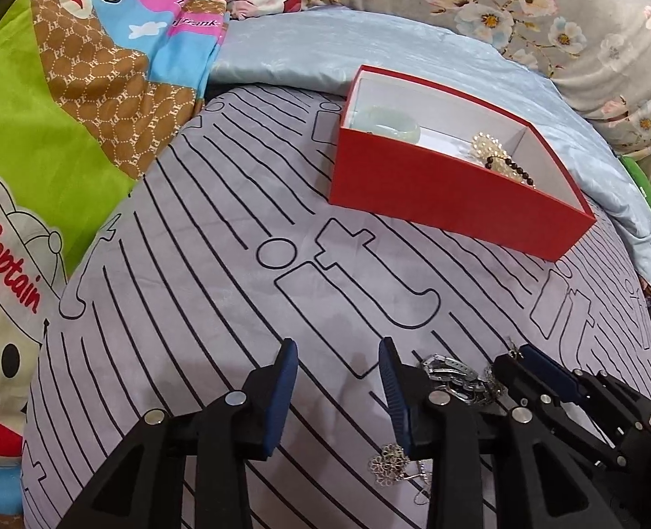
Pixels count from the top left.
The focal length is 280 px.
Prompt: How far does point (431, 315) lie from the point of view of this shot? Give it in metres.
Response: 0.168m

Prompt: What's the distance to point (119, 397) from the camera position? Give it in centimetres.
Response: 11.5cm

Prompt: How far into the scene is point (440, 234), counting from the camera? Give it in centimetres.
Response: 20.6cm

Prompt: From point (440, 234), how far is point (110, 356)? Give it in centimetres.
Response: 24.5cm

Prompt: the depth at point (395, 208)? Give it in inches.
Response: 7.9in

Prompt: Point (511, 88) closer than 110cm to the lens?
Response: yes

